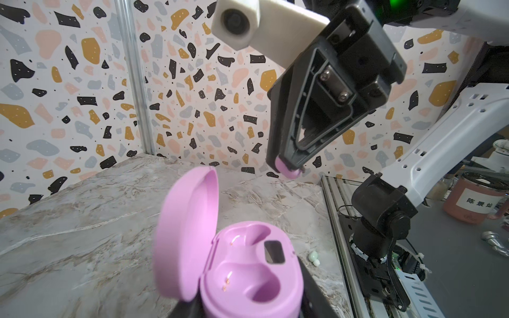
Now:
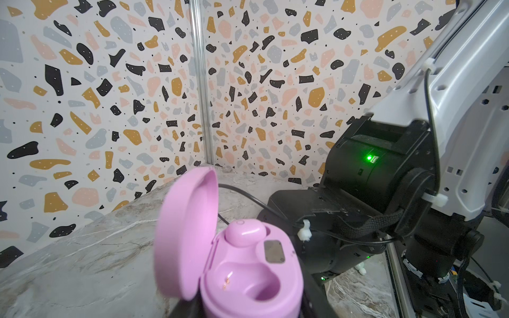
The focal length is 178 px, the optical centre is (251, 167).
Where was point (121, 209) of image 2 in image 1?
[2, 221]
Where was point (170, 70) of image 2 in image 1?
[78, 25]
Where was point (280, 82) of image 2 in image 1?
[229, 60]
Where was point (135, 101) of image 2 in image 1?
[14, 61]
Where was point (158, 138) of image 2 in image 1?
[65, 120]
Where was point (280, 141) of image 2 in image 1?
[231, 128]
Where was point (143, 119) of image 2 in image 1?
[34, 91]
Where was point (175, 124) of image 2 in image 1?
[93, 102]
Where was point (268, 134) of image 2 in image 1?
[218, 120]
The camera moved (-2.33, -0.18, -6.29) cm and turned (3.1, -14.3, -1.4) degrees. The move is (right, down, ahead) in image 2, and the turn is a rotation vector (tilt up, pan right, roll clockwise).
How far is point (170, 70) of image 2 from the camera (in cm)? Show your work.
Match in image 1: (78, 25)
Lens distortion: small, but non-square pixels can throw off triangulation
Depth by eye ≈ 66.0 cm
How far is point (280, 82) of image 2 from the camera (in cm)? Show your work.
Match in image 1: (229, 60)
Lens distortion: small, but non-square pixels can throw off triangulation
Depth by eye ≈ 68.0 cm
